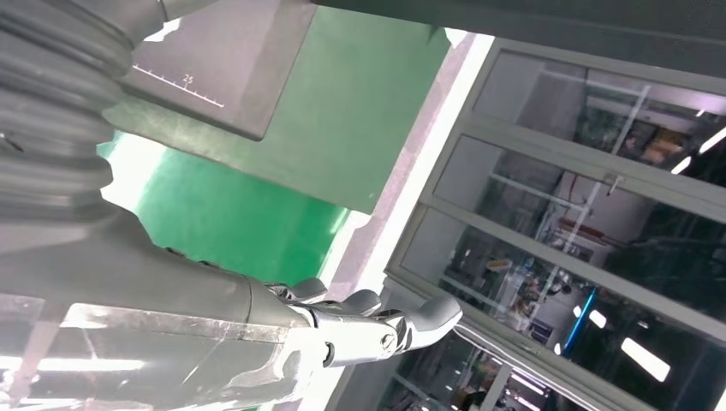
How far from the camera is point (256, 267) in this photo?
54.8cm
